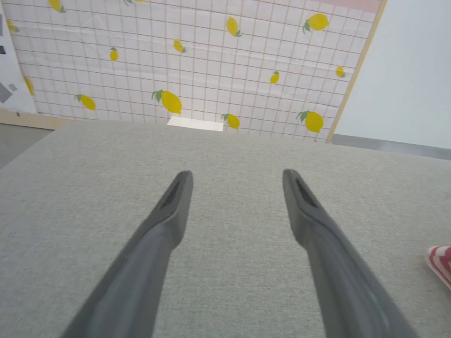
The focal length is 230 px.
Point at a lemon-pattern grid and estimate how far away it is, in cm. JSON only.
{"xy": [243, 64], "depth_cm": 84.1}
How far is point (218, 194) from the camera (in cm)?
28.8
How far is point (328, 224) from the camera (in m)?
0.076
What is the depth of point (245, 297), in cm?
19.3
